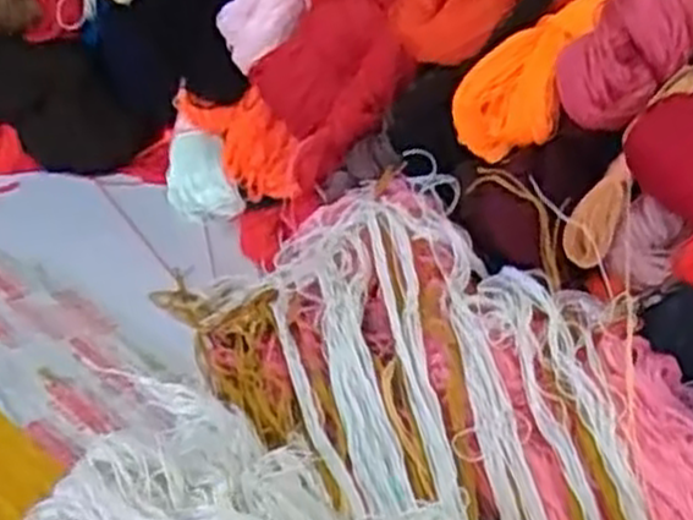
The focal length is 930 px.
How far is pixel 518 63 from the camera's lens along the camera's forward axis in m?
0.641

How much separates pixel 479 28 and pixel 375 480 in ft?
1.089

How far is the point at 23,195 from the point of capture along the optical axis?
3.118ft

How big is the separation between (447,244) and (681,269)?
0.168 meters

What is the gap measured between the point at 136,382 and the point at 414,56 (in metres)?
0.319

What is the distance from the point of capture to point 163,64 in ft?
3.477

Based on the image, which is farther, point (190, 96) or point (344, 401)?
point (190, 96)

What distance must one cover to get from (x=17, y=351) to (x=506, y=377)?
14.76 inches

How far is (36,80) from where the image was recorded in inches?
41.04

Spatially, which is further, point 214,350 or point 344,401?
point 214,350

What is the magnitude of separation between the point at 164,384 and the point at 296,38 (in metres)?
0.327

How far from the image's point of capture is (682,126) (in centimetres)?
58.2

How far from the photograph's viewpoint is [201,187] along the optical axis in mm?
940

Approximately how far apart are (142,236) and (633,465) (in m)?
0.525

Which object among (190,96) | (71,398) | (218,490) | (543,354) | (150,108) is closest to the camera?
(218,490)

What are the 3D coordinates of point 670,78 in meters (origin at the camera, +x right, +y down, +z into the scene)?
(0.215, -0.120, 0.612)

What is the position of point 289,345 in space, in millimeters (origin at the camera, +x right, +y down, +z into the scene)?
(-41, 63, 683)

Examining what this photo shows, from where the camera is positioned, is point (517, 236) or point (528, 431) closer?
point (528, 431)

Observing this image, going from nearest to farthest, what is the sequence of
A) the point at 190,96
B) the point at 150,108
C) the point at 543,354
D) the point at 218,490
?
the point at 218,490 < the point at 543,354 < the point at 190,96 < the point at 150,108

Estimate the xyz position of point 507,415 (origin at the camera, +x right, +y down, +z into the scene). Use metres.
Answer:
(0.104, 0.100, 0.590)

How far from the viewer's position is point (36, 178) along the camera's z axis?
975 millimetres

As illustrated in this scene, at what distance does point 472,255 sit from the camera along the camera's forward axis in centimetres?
66.1

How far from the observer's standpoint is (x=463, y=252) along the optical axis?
26.07 inches
